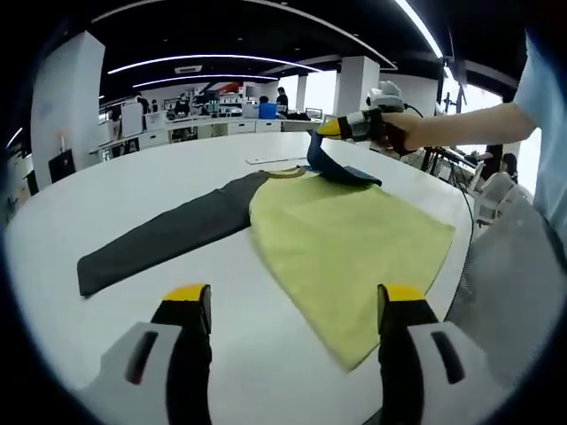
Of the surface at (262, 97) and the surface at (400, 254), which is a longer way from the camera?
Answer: surface at (262, 97)
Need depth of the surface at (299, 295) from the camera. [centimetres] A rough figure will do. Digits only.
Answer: 18
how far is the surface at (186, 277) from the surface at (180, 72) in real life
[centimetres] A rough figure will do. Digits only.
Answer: 676
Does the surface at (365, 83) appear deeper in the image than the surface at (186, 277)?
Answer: Yes
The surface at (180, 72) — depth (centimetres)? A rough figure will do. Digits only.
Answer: 395
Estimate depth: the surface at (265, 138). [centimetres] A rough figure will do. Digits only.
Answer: 93
